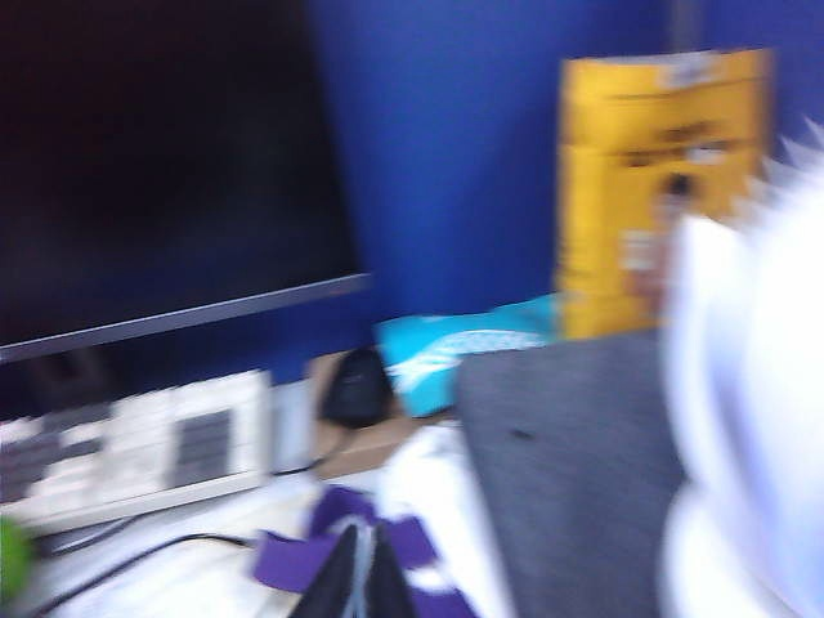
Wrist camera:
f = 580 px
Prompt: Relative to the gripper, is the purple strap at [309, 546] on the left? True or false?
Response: true

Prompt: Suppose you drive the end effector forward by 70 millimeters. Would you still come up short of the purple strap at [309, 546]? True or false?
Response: true

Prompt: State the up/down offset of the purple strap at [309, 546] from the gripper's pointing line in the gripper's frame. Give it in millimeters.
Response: That's 252 millimeters down, gripper frame.

